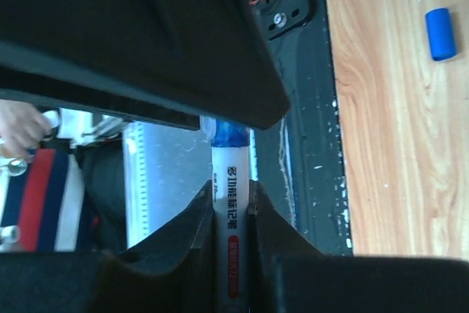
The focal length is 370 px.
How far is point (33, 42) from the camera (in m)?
0.059
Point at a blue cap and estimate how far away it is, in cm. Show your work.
Pixel: (440, 31)
Endpoints: (436, 9), (445, 59)
Size in pixels = sqrt((445 - 436)^2 + (59 - 9)^2) = 51 px
Real size: about 3.3 cm
Depth = focal length * real size / size in pixels = 370 * 3.3 / 51 = 23.9 cm
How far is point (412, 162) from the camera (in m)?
0.263
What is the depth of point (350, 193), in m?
0.307
